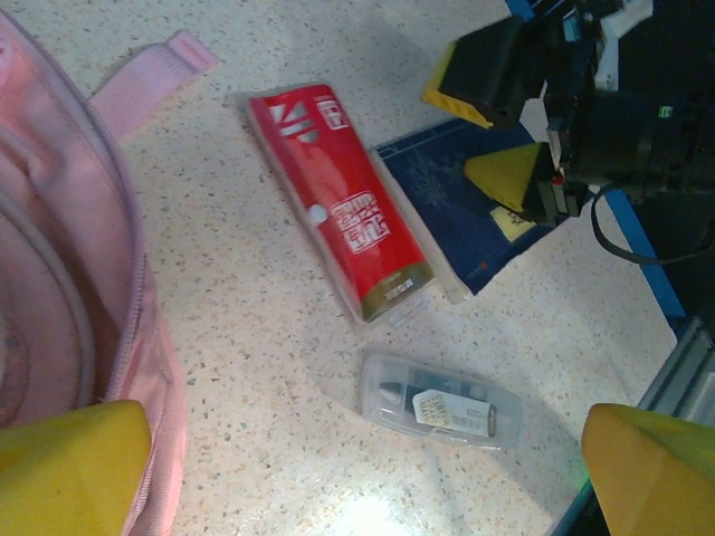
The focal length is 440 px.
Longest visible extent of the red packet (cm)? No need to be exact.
16 centimetres

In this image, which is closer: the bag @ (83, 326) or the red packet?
the bag

